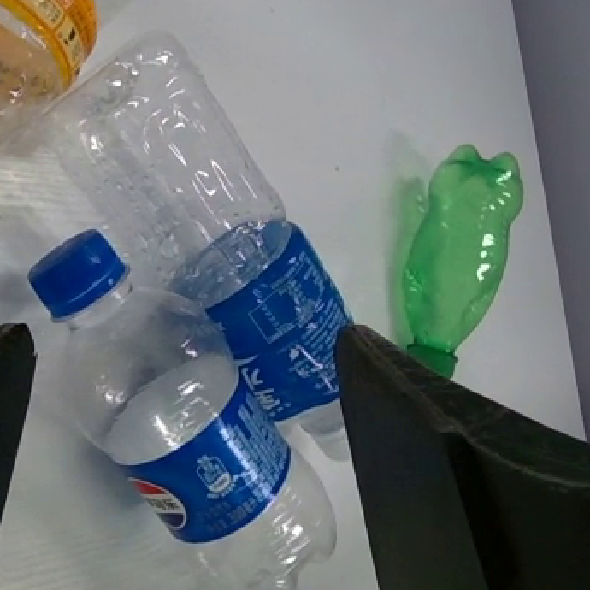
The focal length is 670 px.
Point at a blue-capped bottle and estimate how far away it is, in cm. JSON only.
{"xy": [159, 399], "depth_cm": 22.6}
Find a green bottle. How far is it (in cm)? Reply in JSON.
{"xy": [455, 262], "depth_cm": 42.8}
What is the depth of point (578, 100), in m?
0.72
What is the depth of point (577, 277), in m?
0.72
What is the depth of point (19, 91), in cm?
21.4
